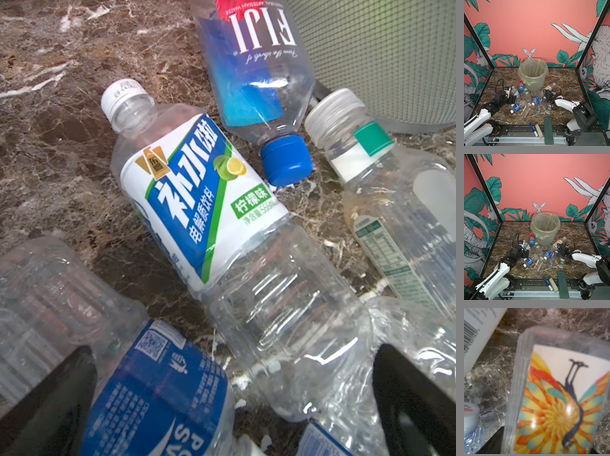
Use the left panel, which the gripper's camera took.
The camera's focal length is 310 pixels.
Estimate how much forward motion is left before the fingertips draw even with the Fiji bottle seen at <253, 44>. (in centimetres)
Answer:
14.5 cm
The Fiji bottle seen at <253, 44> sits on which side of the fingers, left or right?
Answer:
Right
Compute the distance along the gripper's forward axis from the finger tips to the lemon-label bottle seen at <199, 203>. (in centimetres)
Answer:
7.4 cm
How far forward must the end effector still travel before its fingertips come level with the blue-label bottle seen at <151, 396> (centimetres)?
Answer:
1.6 cm
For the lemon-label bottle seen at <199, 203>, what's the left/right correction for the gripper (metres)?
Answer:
Left: 0.014 m
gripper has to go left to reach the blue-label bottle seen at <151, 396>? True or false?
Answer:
True
